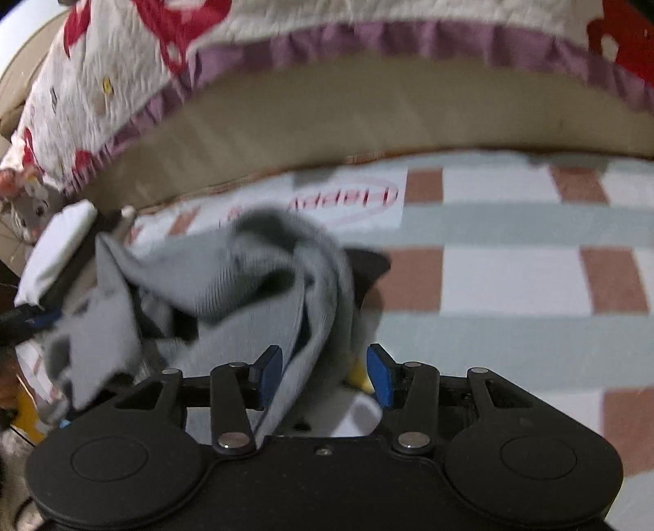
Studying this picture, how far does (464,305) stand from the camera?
0.229 meters

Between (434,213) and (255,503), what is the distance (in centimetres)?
31.4

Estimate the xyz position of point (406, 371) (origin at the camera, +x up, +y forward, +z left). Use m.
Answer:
(-0.029, 0.095, -0.028)

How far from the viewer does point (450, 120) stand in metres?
0.320

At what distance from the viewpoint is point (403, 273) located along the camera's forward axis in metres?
0.272

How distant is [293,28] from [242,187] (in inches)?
11.58

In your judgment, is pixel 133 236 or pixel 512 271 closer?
pixel 512 271

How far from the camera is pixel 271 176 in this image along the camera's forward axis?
0.487 m

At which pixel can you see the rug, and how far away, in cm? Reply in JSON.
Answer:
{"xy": [511, 285], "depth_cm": 22.1}

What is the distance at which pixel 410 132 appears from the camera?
13.97 inches

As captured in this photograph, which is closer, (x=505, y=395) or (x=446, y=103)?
(x=505, y=395)

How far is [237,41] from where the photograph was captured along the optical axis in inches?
10.61

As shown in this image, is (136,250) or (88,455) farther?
(136,250)

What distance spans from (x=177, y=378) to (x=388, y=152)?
40.0 cm

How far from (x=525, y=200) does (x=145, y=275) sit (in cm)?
39.7

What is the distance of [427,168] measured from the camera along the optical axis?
354 mm

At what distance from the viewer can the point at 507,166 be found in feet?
0.997

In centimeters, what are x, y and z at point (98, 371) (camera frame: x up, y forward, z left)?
(-7.7, 20.4, 19.3)
